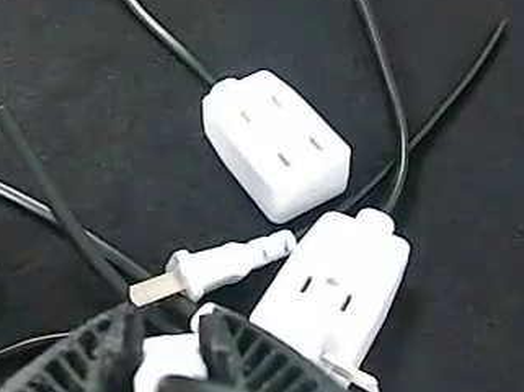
Could you tell me the width of the white plug @ 281,151?
=> roughly 1.3 inches
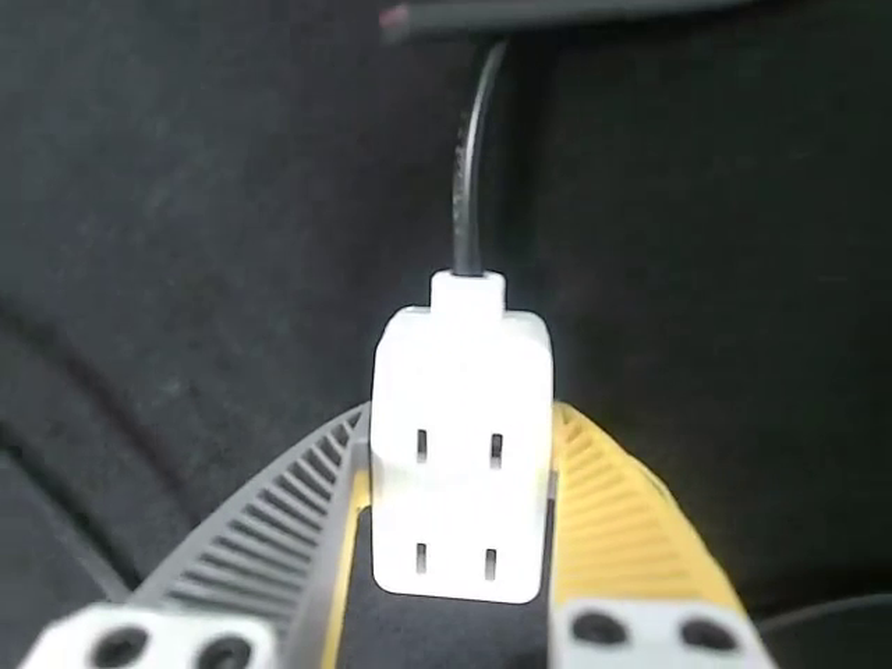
Could you tell me the width of the plug @ 463,393?
=> roughly 1.1 inches
